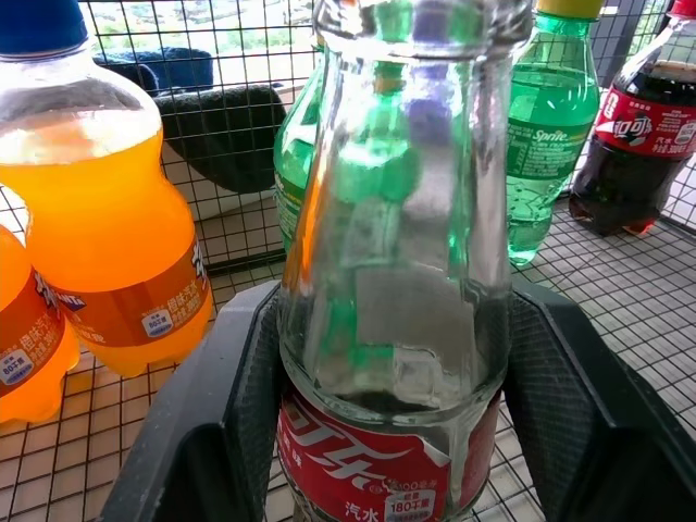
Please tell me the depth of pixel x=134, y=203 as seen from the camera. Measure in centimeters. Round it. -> About 16 centimeters from the camera.
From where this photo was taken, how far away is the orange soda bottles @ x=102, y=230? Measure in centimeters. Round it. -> Somewhere near 16 centimeters.
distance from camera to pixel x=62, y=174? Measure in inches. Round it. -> I'd say 5 inches.
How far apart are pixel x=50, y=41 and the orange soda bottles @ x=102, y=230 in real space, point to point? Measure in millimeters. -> About 62 millimeters.
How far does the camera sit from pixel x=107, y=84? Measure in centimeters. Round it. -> The camera is 15 centimeters from pixel x=107, y=84.
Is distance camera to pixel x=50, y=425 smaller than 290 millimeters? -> Yes.
